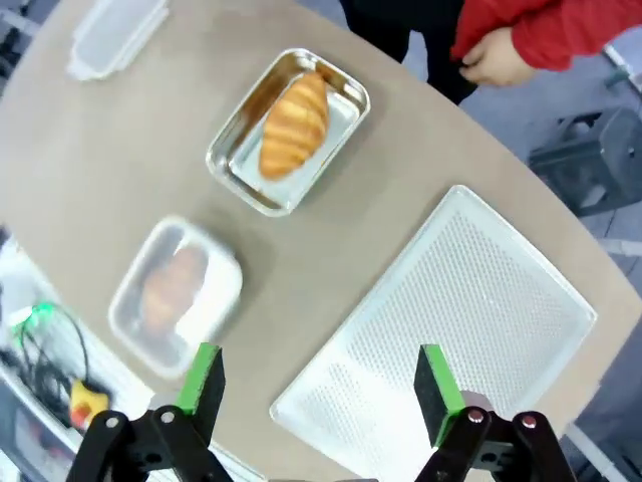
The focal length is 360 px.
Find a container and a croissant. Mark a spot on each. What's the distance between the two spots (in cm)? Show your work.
Container: at (233, 153), depth: about 44.2 cm
Croissant: at (295, 130), depth: about 40.3 cm
Offset across the image: about 8.4 cm
Depth offset = 44.2 - 40.3 = 3.9 cm
Total distance = sqrt(offset across the image^2 + depth offset^2) = sqrt(8.4^2 + 3.9^2) = 9.3 cm
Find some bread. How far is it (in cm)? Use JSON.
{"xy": [171, 288], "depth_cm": 44.1}
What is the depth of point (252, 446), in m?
0.488
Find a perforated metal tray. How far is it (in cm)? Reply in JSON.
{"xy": [468, 288], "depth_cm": 44.5}
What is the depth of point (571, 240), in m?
0.428
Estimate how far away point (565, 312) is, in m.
0.435
